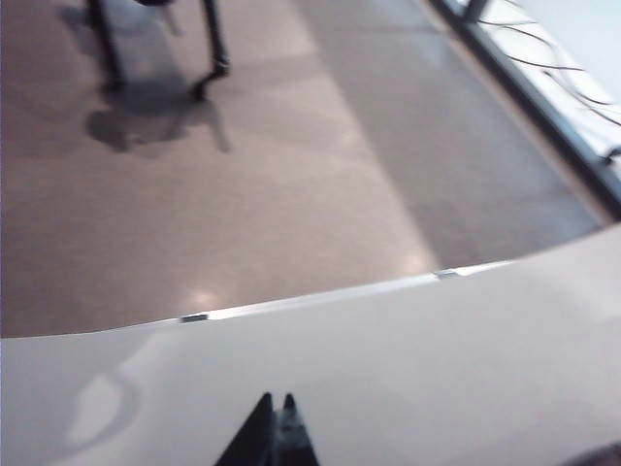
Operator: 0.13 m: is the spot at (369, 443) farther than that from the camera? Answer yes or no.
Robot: Yes
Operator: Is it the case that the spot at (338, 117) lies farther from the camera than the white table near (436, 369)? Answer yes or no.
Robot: Yes
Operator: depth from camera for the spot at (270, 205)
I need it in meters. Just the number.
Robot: 1.214
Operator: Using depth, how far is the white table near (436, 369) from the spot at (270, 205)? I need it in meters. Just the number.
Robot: 0.960
